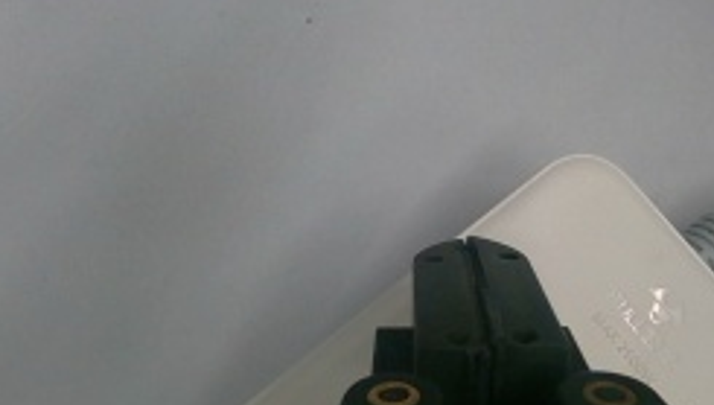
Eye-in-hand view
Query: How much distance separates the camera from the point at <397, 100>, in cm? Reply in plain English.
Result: The camera is 15.7 centimetres from the point at <397, 100>.
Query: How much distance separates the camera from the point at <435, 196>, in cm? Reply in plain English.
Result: The camera is 14.9 centimetres from the point at <435, 196>.
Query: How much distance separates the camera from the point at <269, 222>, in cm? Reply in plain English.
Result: The camera is 14.5 centimetres from the point at <269, 222>.
